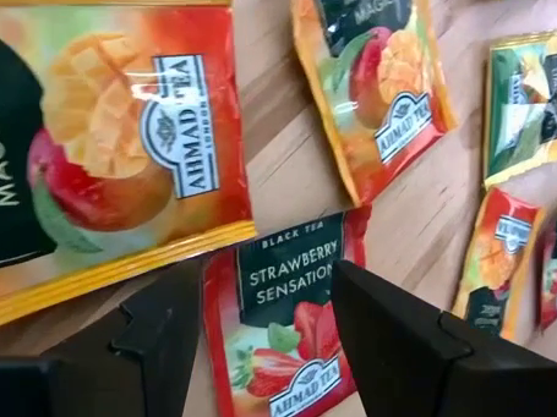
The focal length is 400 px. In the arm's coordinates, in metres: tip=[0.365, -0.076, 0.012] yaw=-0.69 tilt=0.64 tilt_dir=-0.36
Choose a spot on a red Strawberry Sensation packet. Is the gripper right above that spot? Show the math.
Red Strawberry Sensation packet: pixel (287, 317)
Going straight down, the gripper lands at: (258, 272)
Error right in the image: about 0.012 m
Error up in the image: about -0.016 m
Image right, in the arm's axes = (cos(yaw), sin(yaw)) = (cos(-0.69), sin(-0.69)) = (0.771, -0.637)
Image up, in the arm's axes = (-sin(yaw), cos(yaw)) = (0.637, 0.771)
Move = error right * image right + error up * image up = 0.012 * (0.771, -0.637) + (-0.016) * (0.637, 0.771) = (-0.001, -0.020) m
Goal = tip + move = (0.365, -0.076) + (-0.001, -0.020) = (0.364, -0.096) m
Distance to move = sqrt((-0.001)^2 + (-0.020)^2) = 0.02002 m
Lined up (within 0.02 m)? 0.02002 >= 0.02, so no
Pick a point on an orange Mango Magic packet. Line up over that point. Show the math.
Orange Mango Magic packet: pixel (53, 146)
Going straight down, the gripper lands at: (258, 272)
Error right in the image: about -0.053 m
Error up in the image: about 0.037 m
Image right, in the arm's axes = (cos(yaw), sin(yaw)) = (cos(-0.69), sin(-0.69)) = (0.771, -0.637)
Image up, in the arm's axes = (-sin(yaw), cos(yaw)) = (0.637, 0.771)
Move = error right * image right + error up * image up = -0.053 * (0.771, -0.637) + 0.037 * (0.637, 0.771) = (-0.017, 0.062) m
Goal = tip + move = (0.365, -0.076) + (-0.017, 0.062) = (0.348, -0.014) m
Distance to move = sqrt((-0.017)^2 + 0.062^2) = 0.064 m
Lined up already (within 0.02 m)? 0.064 >= 0.02, so no
